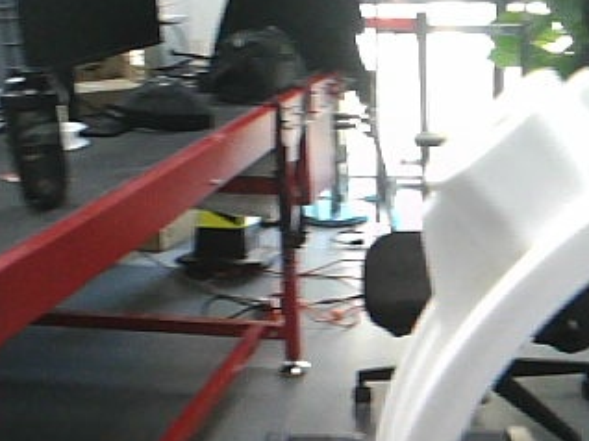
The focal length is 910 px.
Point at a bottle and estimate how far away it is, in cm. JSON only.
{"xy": [36, 138], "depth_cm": 139.7}
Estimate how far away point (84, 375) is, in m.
2.513
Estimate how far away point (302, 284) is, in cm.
306.0
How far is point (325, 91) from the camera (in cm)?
257.6
